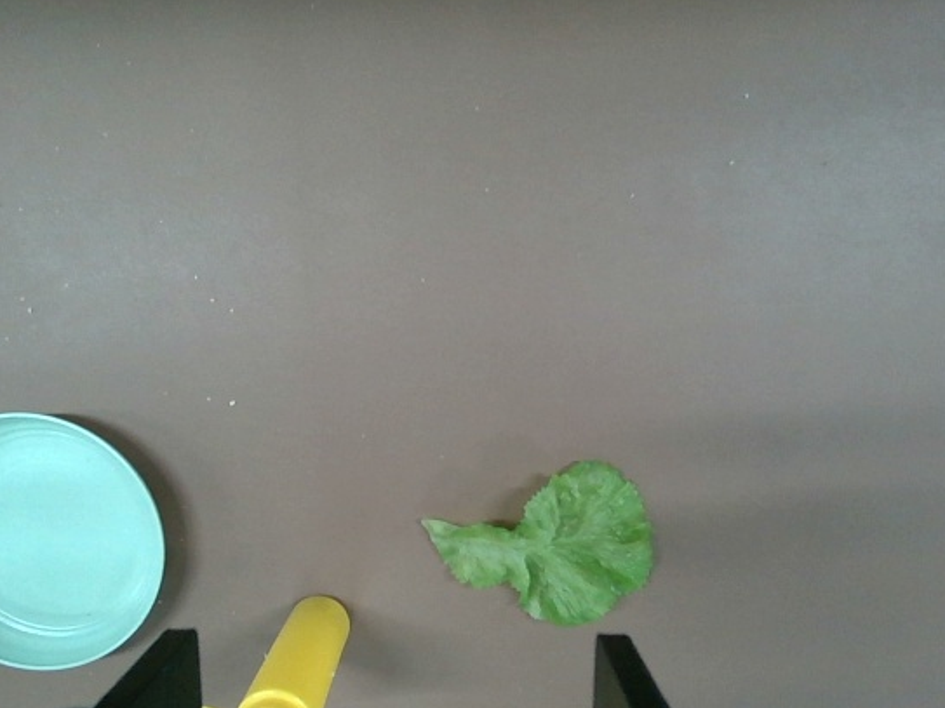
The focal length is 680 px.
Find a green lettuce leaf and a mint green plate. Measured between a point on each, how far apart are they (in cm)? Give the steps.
Green lettuce leaf: pixel (576, 554), depth ~ 50.4 cm
Mint green plate: pixel (32, 545), depth ~ 51.7 cm
Difference in the image plane ~ 41.9 cm
Depth difference = 51.7 - 50.4 = 1.3 cm
Total distance = sqrt(difference in the image plane**2 + depth difference**2) = sqrt(41.9**2 + 1.3**2) = 41.9 cm
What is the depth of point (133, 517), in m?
0.510
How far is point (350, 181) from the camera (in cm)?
48.1
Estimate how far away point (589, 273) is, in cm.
48.6
